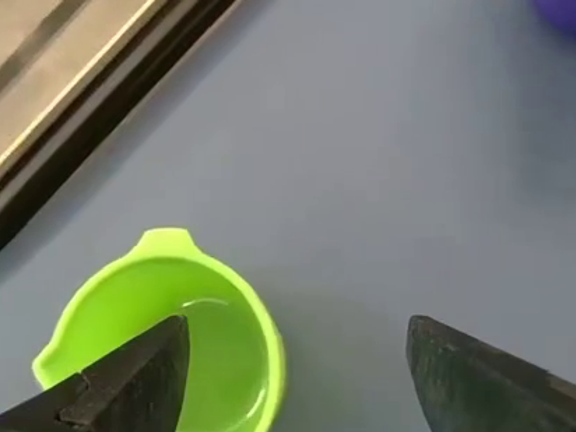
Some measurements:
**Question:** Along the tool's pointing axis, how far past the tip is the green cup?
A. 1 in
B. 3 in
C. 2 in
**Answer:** B

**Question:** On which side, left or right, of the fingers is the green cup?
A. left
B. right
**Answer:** A

